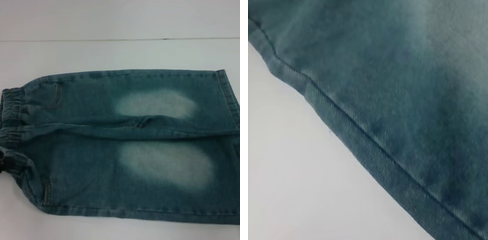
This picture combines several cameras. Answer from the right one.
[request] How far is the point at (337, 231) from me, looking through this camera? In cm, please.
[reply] about 30.3 centimetres
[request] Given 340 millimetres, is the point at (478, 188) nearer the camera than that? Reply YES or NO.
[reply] YES
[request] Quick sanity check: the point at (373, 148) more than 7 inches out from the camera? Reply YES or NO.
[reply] YES
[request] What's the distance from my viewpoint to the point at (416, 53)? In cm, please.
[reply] about 30.7 centimetres
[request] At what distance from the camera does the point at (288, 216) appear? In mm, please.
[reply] about 334 millimetres
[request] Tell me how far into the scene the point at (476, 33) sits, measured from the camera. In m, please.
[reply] about 0.283 metres
